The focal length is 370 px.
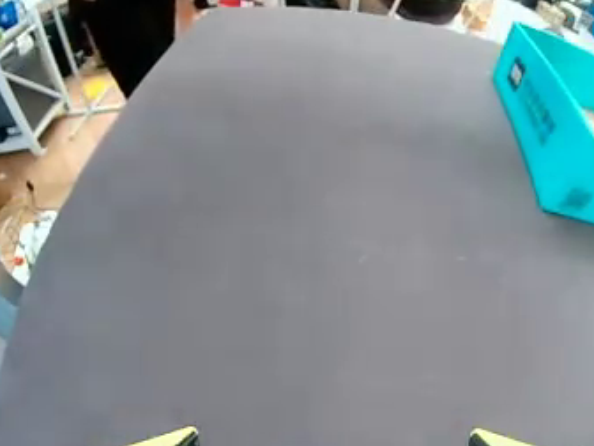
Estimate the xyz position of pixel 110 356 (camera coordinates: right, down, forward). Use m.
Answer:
(-0.187, 0.120, 0.316)

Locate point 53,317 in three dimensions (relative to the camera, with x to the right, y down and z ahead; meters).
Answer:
(-0.274, 0.088, 0.342)

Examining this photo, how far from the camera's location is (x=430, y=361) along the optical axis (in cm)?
31.0

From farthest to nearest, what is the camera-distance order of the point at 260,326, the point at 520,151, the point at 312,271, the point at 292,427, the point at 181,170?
the point at 520,151, the point at 181,170, the point at 312,271, the point at 260,326, the point at 292,427

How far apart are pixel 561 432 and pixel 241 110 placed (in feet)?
1.90

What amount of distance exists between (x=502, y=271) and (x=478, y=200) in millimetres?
104

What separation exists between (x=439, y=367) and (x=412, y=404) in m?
0.04

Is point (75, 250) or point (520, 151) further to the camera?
point (520, 151)

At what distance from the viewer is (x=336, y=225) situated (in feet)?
1.33

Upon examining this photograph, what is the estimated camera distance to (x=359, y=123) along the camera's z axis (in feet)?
1.70

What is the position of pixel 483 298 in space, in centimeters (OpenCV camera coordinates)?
(19.5, 7.3, 35.0)

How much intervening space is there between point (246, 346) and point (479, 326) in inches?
9.10

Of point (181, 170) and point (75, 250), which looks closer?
point (75, 250)

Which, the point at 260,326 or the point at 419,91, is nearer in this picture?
the point at 260,326

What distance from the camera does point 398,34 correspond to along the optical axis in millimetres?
736

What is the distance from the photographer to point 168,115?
0.54 meters

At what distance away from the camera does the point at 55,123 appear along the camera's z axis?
1892mm

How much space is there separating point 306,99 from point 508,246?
35.5 centimetres

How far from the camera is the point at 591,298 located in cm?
34.7

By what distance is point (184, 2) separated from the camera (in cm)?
252.6

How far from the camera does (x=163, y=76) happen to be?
61.9 centimetres

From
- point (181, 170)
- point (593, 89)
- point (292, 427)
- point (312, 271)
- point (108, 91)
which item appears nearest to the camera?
point (292, 427)

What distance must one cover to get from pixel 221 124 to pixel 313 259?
0.26 metres
